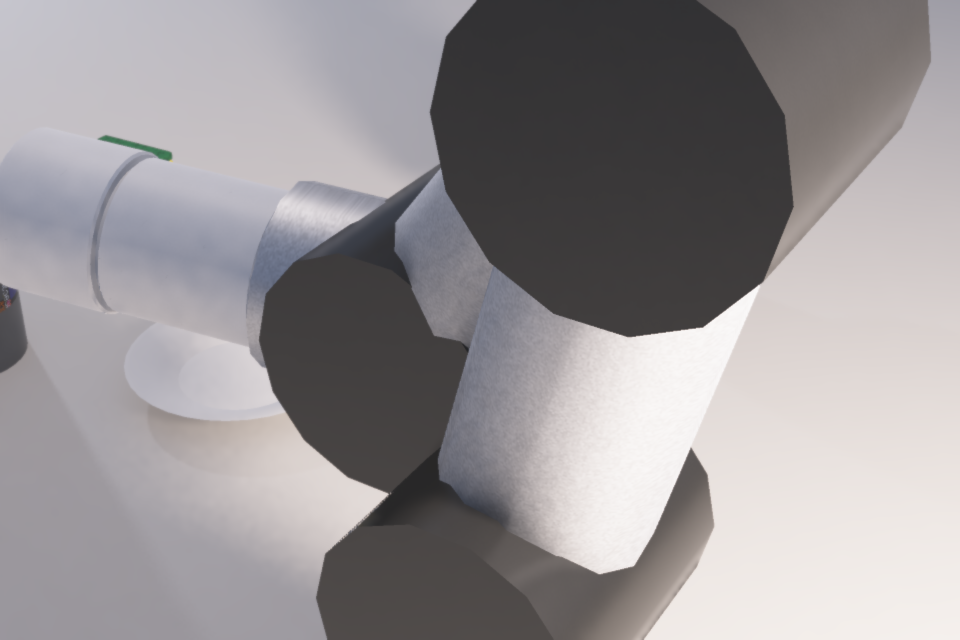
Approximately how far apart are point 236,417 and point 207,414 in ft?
0.064

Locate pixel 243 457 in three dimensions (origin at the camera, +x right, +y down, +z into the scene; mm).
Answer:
(-136, 79, 855)

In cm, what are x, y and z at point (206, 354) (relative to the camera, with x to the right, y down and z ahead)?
(-17.3, 2.2, 94.2)

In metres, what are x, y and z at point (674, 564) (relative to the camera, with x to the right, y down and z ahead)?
(0.070, 0.088, 0.536)

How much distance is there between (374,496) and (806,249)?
41.3 centimetres

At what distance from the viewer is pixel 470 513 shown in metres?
0.488

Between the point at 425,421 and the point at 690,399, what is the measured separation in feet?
0.425

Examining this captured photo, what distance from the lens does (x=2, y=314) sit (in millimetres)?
916

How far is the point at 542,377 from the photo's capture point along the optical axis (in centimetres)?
44.7

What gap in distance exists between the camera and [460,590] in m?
0.484

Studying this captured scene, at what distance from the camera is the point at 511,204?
1.320ft

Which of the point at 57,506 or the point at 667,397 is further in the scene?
the point at 57,506

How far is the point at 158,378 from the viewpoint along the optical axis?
0.906m

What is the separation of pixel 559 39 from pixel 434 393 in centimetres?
20.1

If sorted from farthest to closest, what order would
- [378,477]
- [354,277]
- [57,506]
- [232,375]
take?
1. [232,375]
2. [57,506]
3. [378,477]
4. [354,277]

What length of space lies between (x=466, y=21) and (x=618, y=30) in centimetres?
4.4

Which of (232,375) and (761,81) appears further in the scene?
(232,375)

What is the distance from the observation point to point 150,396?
0.878m

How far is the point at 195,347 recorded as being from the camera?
94.5cm

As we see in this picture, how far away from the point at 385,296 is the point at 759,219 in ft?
0.654

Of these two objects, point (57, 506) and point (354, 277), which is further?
point (57, 506)

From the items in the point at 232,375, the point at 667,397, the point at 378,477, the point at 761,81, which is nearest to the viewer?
the point at 761,81

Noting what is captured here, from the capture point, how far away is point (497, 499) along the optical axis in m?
0.481
